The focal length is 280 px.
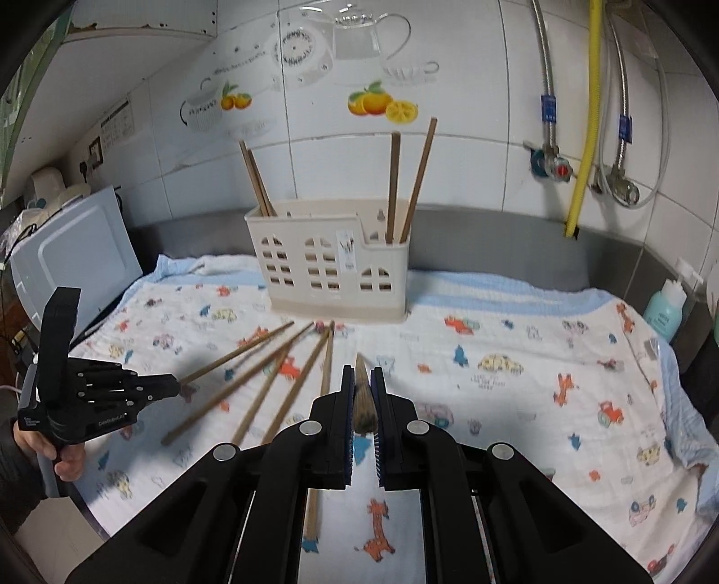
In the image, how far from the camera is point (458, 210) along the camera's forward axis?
36.9 centimetres

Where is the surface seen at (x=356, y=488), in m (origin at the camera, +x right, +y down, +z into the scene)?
(-0.002, 0.148, 0.189)

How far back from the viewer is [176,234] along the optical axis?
1.631ft

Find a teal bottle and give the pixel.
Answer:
[665, 310]

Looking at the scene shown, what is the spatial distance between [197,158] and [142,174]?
0.202m

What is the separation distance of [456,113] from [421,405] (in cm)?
37.6

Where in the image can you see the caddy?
[333, 265]

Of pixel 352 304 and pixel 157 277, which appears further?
pixel 157 277

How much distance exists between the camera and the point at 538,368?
264mm

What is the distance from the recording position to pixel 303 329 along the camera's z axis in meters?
0.346

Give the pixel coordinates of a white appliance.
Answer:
[77, 252]

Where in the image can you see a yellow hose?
(592,112)

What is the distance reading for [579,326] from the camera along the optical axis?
0.308 metres

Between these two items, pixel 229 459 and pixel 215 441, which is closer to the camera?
pixel 229 459

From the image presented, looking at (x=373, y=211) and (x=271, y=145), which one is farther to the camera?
(x=271, y=145)

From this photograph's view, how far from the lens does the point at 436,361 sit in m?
0.294

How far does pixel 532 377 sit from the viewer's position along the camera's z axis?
25.6 cm

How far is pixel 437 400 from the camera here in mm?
253

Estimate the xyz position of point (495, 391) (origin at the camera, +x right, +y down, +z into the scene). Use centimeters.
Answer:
(14.1, 8.9, 25.1)

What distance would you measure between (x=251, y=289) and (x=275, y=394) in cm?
22.5

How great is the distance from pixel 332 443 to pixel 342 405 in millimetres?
18
